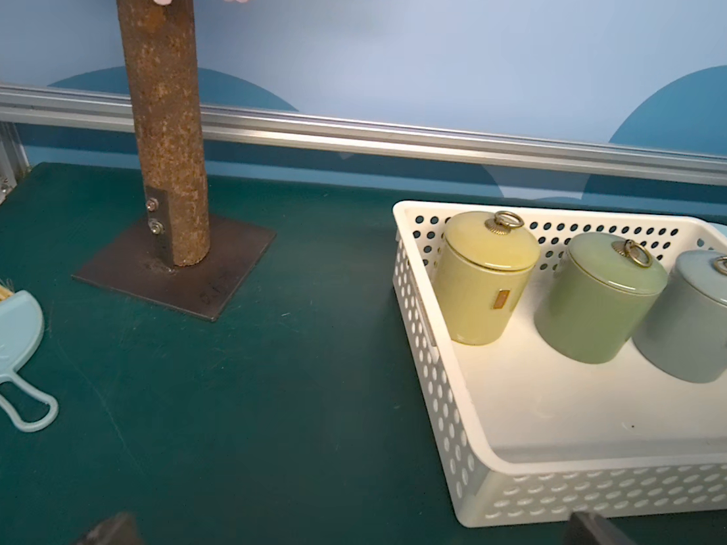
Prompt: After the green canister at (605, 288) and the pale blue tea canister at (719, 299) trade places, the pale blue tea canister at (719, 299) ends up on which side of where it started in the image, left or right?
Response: left

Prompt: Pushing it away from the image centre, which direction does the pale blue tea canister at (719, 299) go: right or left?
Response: right

